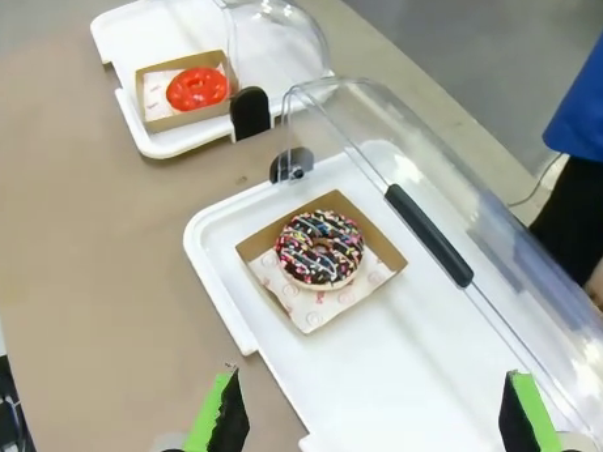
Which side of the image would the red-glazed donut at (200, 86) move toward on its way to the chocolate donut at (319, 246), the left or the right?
Right.
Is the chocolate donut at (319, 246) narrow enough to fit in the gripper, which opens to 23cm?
Yes.
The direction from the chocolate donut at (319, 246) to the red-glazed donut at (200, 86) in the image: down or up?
Up.
